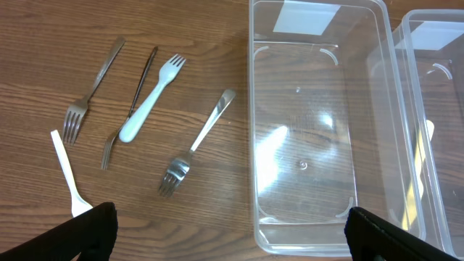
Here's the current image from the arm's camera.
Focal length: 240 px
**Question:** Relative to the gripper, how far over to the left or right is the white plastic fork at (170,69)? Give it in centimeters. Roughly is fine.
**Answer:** 10 centimeters to the left

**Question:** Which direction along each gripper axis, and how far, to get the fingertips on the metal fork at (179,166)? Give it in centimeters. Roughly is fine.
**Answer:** 8 centimeters to the left / 12 centimeters down / 21 centimeters forward

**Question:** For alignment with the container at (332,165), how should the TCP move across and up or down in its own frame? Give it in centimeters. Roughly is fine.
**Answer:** 15 centimeters to the right / 13 centimeters down

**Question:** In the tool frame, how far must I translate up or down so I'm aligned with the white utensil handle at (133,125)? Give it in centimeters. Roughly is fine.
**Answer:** 7 centimeters down

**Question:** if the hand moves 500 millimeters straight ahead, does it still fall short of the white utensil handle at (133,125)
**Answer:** no

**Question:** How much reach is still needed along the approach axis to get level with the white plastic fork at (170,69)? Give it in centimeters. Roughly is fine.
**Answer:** 30 centimeters

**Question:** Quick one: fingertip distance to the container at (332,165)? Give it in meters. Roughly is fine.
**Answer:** 0.30 meters

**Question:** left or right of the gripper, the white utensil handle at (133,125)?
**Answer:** left

